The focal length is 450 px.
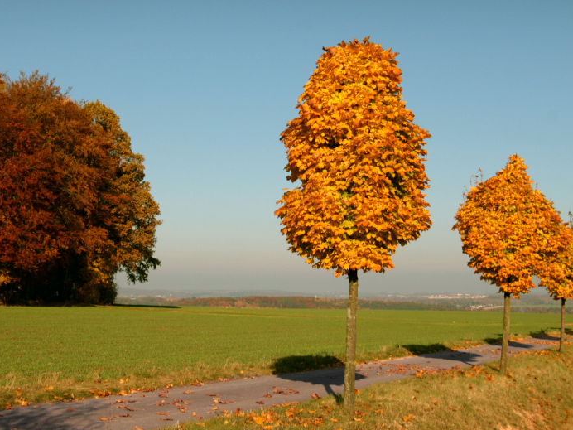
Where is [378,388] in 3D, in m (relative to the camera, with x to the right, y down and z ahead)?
(2.43, 4.58, 11.72)

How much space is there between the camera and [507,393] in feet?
43.2

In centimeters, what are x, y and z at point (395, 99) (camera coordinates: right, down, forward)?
(225, -240, 932)

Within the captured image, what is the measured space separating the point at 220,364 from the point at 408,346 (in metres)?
12.1

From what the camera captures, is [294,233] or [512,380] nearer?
[294,233]

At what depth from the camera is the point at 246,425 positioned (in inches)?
311

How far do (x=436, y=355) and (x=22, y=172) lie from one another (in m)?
30.7

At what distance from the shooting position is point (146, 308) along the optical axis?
51991mm

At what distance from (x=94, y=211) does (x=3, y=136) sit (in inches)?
386

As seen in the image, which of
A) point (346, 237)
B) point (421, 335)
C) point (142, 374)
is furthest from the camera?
point (421, 335)

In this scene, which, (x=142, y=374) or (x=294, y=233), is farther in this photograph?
(x=142, y=374)

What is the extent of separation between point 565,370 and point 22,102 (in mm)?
42229

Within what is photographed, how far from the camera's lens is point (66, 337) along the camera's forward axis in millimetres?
20489

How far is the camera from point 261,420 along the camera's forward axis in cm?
812

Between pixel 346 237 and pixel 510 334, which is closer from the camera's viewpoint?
pixel 346 237

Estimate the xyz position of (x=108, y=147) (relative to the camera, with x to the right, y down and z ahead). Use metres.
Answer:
(-16.61, -6.24, 41.10)

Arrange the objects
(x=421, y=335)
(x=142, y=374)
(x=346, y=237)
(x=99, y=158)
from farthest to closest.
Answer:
(x=99, y=158)
(x=421, y=335)
(x=142, y=374)
(x=346, y=237)

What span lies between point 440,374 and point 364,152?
966 centimetres

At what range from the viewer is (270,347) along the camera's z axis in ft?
71.1

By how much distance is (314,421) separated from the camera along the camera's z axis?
27.5 feet

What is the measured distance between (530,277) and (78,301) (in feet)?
142

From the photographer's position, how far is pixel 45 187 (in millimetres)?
35909

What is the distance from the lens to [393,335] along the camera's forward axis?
31.5m
